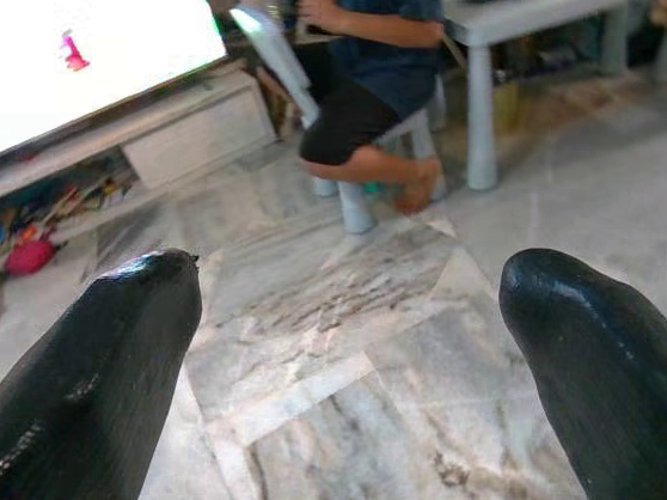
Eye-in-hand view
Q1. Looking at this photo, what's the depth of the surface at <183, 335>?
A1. About 9.7 centimetres from the camera.

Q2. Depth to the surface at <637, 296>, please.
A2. It's 7.5 centimetres away.

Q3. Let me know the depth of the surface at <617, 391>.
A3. Around 6.8 centimetres.

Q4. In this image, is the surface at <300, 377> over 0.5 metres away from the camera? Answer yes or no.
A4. yes

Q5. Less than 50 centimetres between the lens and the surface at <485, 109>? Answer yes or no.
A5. no

